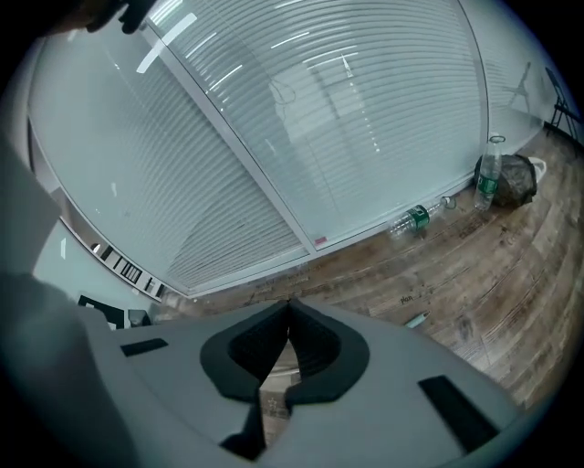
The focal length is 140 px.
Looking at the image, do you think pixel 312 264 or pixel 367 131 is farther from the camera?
pixel 312 264

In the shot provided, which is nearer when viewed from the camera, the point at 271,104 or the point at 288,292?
the point at 271,104

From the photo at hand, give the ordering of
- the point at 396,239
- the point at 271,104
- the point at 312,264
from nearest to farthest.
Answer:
the point at 271,104 < the point at 396,239 < the point at 312,264

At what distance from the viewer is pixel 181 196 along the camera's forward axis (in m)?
0.413

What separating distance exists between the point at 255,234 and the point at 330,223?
12.58 inches

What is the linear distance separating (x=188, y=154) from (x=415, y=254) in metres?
0.861

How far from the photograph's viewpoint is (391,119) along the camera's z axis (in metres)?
0.300

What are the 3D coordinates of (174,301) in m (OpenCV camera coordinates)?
(-1.237, 0.736, 1.104)

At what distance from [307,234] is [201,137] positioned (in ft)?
1.633

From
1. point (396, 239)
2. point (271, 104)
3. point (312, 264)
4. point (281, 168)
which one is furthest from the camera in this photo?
point (312, 264)

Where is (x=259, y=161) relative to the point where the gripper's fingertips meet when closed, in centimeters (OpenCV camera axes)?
(-8.9, -26.2, 27.2)

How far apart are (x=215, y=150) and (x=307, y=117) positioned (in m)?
0.280

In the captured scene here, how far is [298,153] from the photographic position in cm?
38.0

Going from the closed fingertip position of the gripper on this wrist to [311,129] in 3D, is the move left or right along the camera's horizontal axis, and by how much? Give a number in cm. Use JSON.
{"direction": "right", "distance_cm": 6.3}

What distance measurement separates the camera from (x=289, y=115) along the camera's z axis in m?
0.303

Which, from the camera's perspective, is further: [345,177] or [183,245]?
[183,245]

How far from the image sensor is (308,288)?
57.8 cm

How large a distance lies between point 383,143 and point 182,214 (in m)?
0.772

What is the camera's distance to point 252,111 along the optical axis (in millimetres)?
284

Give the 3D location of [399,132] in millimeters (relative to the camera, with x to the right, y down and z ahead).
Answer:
(353, -324, 325)

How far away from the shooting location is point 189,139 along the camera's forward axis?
0.300 m

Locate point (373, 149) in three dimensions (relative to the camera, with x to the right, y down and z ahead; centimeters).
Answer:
(26.5, -26.6, 36.8)

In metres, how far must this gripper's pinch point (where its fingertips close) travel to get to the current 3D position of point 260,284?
0.681

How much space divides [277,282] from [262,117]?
680 mm

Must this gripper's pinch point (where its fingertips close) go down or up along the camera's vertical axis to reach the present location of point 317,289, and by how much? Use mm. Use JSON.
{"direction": "down", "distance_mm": 193}

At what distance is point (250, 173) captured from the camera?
39.1 centimetres

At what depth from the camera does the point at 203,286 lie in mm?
828
